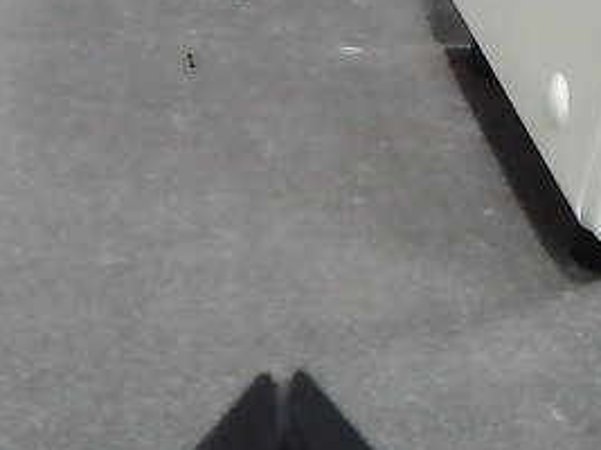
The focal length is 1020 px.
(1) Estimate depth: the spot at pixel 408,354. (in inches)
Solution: Estimated at 12.6 inches.
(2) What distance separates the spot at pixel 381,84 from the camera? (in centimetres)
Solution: It's roughly 46.7 centimetres from the lens.
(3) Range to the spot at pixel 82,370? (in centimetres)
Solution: 30.4 centimetres or so.
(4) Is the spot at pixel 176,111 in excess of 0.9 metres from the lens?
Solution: no
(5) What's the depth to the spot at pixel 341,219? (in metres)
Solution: It's roughly 0.378 metres from the lens.
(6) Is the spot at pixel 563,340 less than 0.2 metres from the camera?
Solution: no
